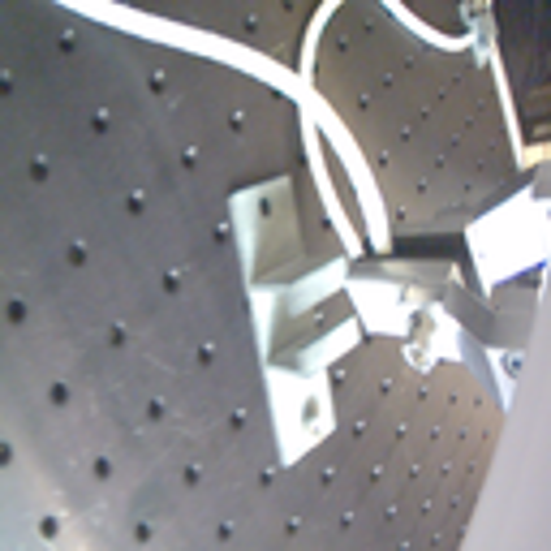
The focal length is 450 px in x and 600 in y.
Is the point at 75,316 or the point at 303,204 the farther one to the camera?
the point at 303,204

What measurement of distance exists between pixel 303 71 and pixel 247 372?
10.2 centimetres

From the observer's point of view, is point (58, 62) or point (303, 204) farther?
point (303, 204)

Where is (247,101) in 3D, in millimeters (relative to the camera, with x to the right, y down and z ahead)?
(-10, -53, 180)

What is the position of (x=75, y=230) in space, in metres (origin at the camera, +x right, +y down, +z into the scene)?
(-0.064, -0.011, 0.139)

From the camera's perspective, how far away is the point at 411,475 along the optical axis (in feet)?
0.793

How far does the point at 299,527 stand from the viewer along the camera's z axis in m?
0.192

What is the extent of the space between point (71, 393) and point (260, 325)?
0.075 meters

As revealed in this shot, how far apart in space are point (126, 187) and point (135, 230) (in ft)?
0.038

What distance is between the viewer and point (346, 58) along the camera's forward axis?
216 mm

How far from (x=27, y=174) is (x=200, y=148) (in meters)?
0.064

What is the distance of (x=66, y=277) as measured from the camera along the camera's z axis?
0.137 m

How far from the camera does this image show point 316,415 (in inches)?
7.46

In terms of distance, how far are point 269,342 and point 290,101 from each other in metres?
0.079

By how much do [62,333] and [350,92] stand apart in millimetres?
158

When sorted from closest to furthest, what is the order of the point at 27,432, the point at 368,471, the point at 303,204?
1. the point at 27,432
2. the point at 303,204
3. the point at 368,471

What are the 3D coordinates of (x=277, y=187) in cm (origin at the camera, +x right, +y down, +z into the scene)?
(0.3, -2.7, 18.4)

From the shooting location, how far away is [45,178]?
0.438 ft

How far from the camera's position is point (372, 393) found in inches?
8.69

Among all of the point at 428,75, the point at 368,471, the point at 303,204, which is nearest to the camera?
the point at 303,204

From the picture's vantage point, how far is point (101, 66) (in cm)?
14.4

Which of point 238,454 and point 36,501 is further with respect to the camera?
point 238,454

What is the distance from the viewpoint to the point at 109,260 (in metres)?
0.146
